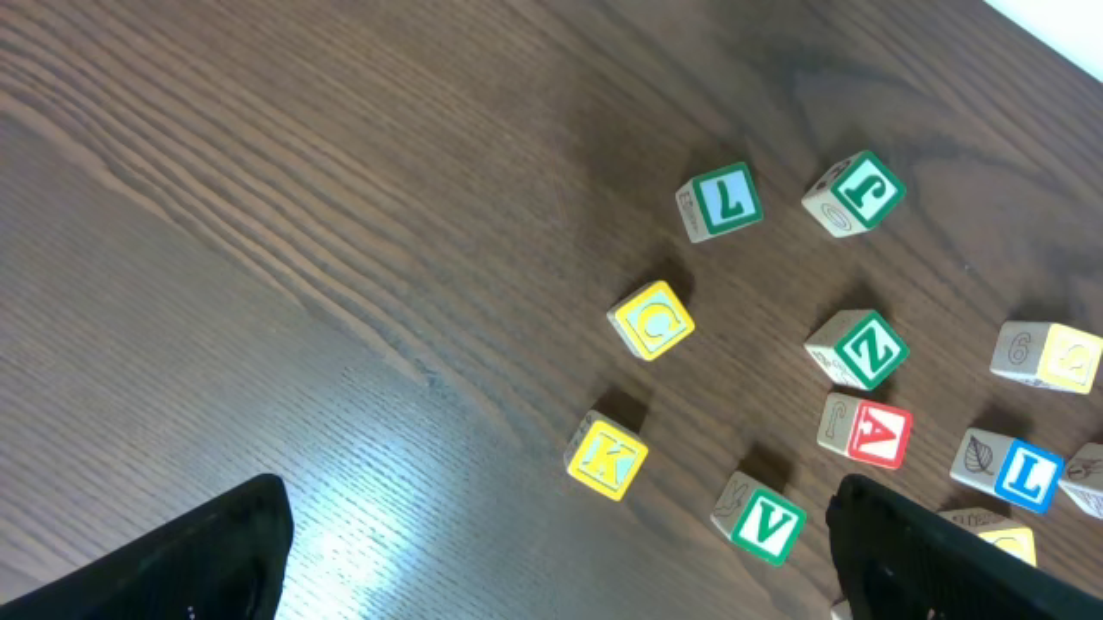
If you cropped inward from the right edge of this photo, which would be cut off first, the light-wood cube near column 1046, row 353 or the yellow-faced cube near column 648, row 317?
The light-wood cube.
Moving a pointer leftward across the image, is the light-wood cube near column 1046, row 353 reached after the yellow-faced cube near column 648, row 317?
No.
